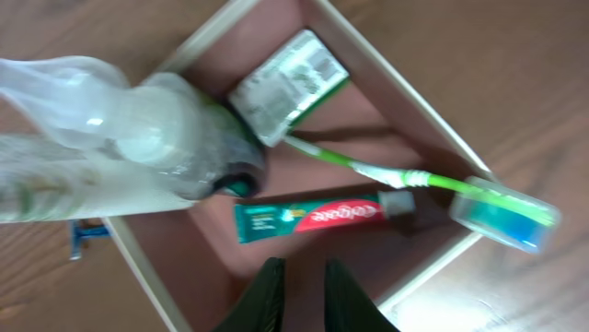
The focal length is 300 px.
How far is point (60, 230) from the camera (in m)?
0.30
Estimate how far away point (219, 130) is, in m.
0.18
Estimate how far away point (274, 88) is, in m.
0.24
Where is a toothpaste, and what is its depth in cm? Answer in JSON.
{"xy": [267, 220], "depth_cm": 24.6}
